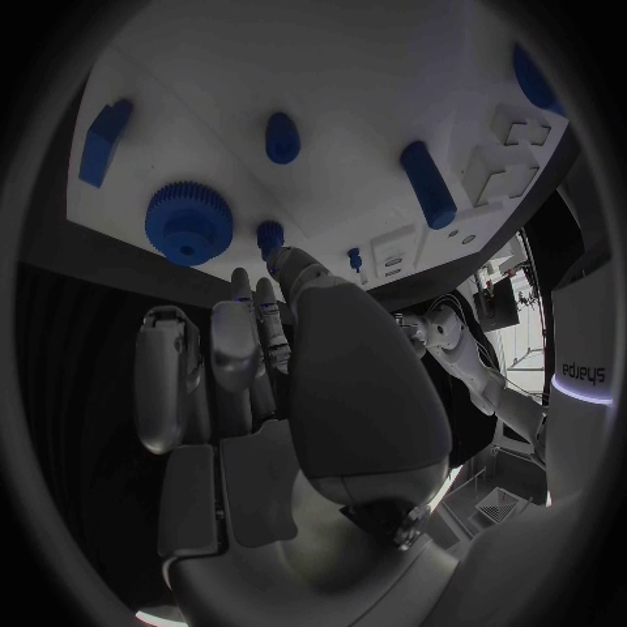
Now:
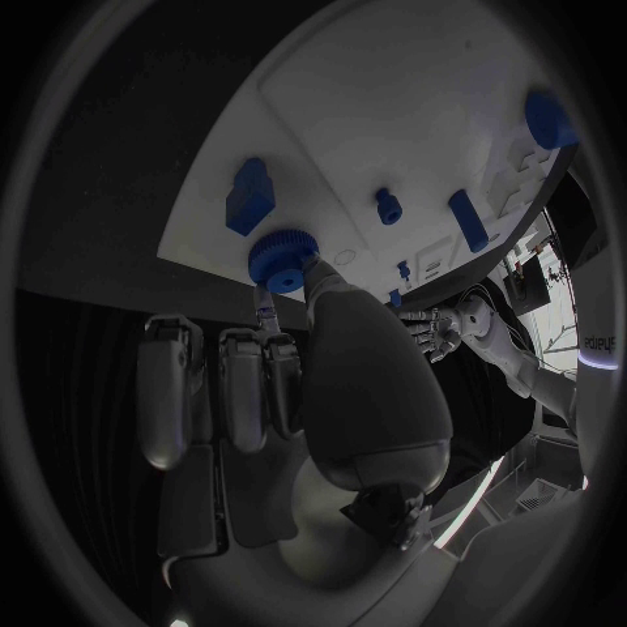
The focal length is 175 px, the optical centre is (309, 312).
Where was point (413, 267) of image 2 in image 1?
[368, 258]
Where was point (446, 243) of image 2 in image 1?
[407, 233]
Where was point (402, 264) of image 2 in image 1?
[354, 252]
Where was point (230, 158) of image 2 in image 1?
[104, 103]
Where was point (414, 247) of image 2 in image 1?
[367, 233]
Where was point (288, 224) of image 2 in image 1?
[179, 177]
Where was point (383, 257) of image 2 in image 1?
[322, 239]
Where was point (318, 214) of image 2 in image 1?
[213, 164]
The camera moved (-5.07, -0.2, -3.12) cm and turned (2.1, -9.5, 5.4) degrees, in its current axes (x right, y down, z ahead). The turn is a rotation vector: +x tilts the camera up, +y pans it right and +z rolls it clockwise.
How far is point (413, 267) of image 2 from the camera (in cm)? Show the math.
Match in image 1: (368, 258)
Lens distortion: too large to triangulate
Estimated depth: about 23.2 cm
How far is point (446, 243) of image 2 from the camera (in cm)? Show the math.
Match in image 1: (407, 233)
Lens distortion: too large to triangulate
Estimated depth: about 17.7 cm
